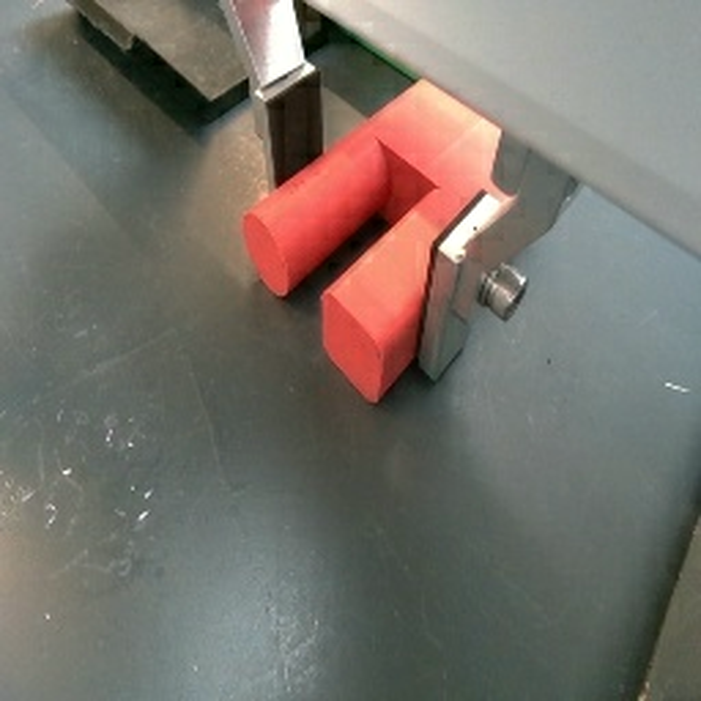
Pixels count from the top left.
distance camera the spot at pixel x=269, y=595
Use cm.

approx. 10.6cm

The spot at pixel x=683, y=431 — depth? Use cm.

approx. 12.9cm

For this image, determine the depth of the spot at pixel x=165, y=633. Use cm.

approx. 10.1cm

